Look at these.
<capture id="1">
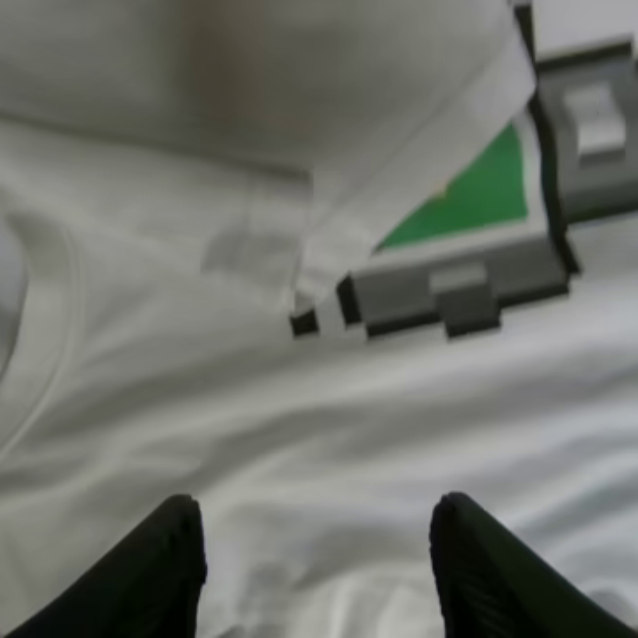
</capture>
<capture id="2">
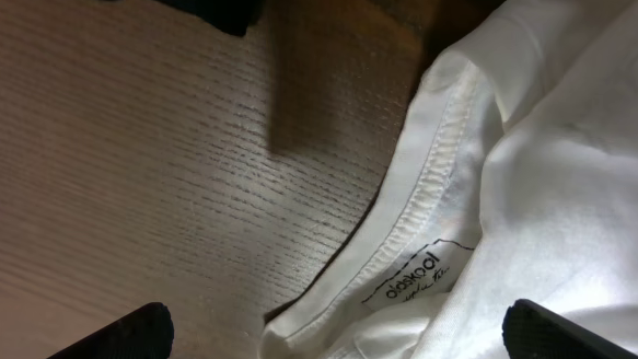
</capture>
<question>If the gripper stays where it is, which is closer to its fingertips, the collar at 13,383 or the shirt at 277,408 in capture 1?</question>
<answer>the shirt</answer>
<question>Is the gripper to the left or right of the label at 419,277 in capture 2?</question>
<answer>left</answer>
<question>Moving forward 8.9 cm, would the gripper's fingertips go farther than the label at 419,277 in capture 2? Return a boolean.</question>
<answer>true</answer>
